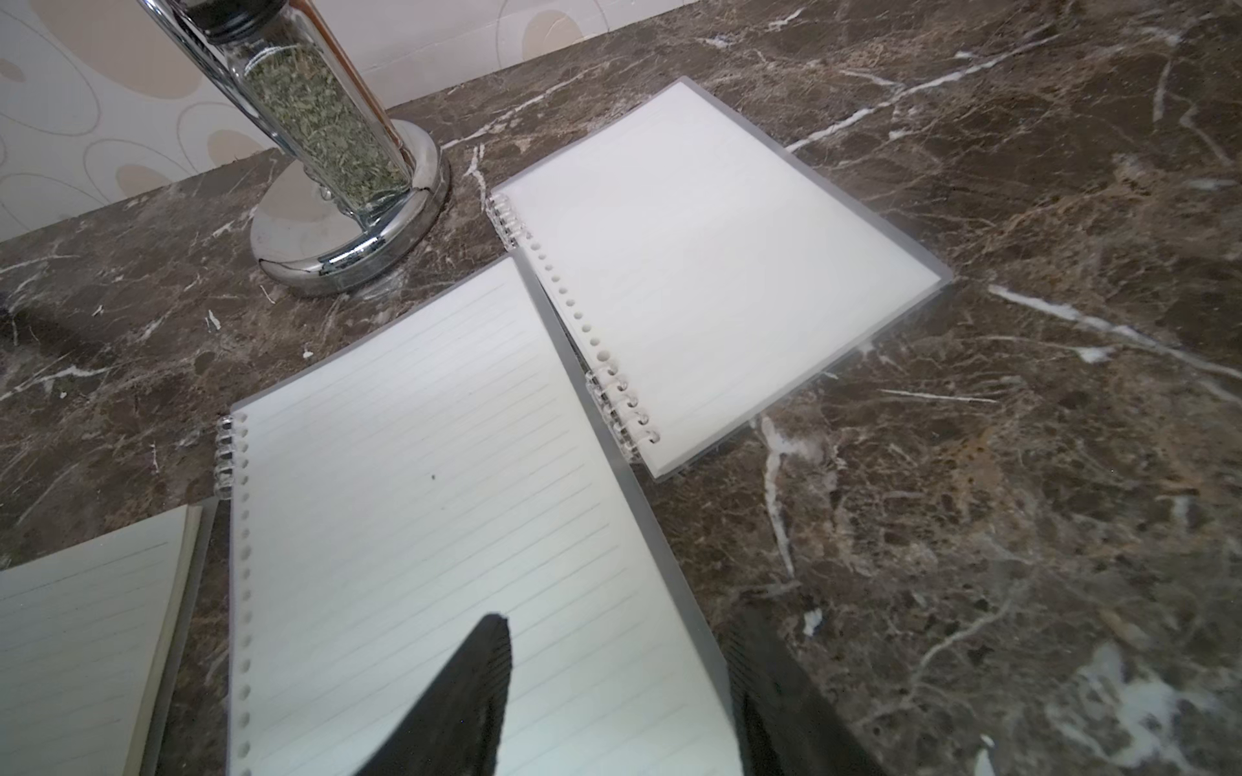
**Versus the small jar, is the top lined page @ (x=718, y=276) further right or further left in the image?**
right

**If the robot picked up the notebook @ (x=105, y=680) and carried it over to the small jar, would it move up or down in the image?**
up

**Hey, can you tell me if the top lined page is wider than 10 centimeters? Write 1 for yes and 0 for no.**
1

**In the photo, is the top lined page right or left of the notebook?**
right

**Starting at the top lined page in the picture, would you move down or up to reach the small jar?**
up

